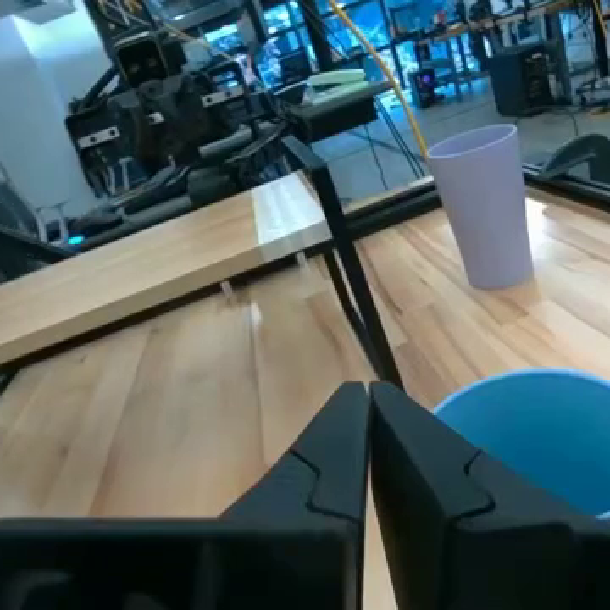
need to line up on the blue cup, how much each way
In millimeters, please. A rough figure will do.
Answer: right 84 mm; down 62 mm
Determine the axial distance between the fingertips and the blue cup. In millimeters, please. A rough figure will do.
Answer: 87 mm
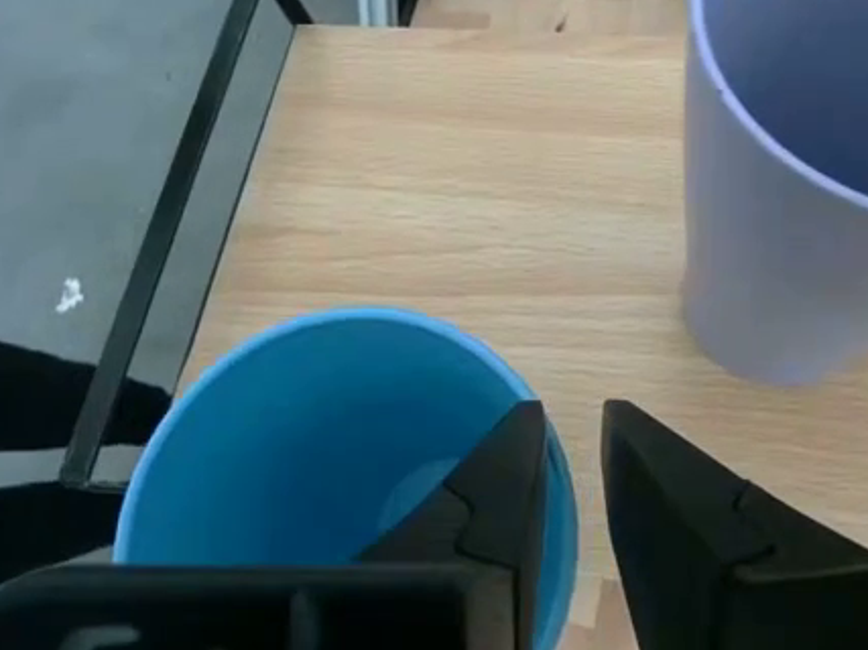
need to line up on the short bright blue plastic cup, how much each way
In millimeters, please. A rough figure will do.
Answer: left 60 mm; down 9 mm
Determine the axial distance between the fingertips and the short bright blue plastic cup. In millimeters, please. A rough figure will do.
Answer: 9 mm
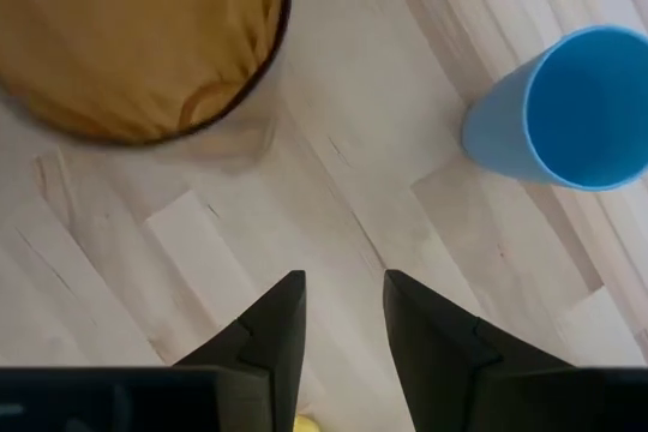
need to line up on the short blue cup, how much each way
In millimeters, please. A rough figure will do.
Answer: right 157 mm; up 23 mm
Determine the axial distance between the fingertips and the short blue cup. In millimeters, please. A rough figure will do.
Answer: 163 mm
